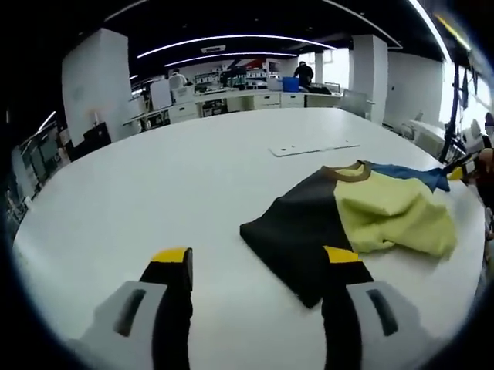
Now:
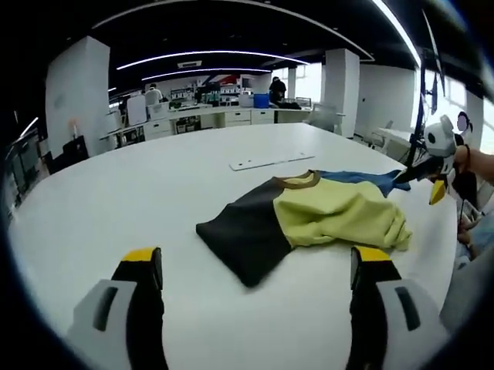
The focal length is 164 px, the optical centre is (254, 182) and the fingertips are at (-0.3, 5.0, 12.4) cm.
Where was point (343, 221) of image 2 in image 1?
[405, 224]
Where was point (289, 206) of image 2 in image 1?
[351, 205]
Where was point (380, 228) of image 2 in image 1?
[438, 234]
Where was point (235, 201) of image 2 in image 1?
[284, 195]
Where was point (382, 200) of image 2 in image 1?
[436, 202]
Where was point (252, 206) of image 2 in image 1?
[305, 201]
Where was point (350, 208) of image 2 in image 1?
[410, 209]
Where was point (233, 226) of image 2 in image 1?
[284, 226]
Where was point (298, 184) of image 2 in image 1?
[351, 176]
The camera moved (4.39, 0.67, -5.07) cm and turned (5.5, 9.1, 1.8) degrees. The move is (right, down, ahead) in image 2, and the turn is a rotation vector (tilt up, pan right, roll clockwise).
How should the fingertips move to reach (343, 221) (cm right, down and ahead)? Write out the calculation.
Match in image 1: (405, 224)
Lens distortion: too large to triangulate
Depth ≈ 21.6 cm
Right of the camera ≈ 13.4 cm
Down from the camera ≈ 5.9 cm
Offset = (right, down, depth) - fingertips = (13.4, 5.9, 21.6) - (-0.3, 5.0, 12.4) = (13.7, 0.9, 9.2) cm
If I closed now, would that point be between the fingertips? no
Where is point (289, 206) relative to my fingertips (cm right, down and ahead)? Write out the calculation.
Match in image 1: (351, 205)
Lens distortion: too large to triangulate
Depth ≈ 24.8 cm
Right of the camera ≈ 5.4 cm
Down from the camera ≈ 3.8 cm
Offset = (right, down, depth) - fingertips = (5.4, 3.8, 24.8) - (-0.3, 5.0, 12.4) = (5.7, -1.2, 12.4) cm
If I closed now, would that point be between the fingertips? no
